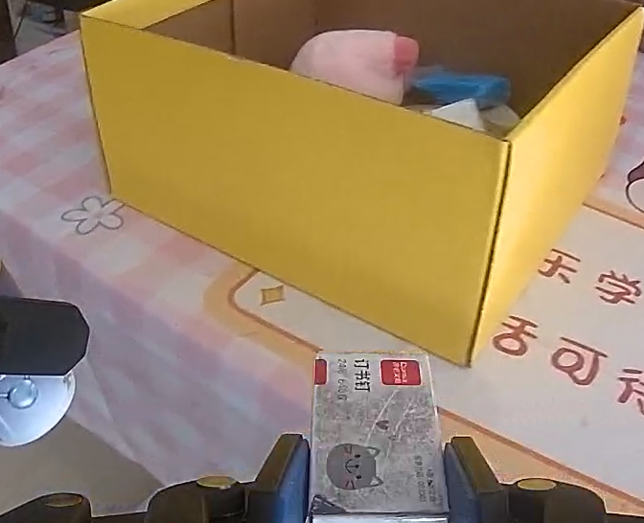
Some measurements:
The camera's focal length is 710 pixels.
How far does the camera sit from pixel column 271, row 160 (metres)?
0.313m or so.
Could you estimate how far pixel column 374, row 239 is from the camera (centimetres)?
Somewhere near 30.4cm.
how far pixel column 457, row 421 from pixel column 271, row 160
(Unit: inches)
Somewhere around 5.5in.
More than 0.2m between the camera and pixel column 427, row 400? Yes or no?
No
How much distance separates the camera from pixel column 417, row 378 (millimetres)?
Pixel column 417, row 378 sits about 158mm away.
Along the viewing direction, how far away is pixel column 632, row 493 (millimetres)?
263mm, roughly.
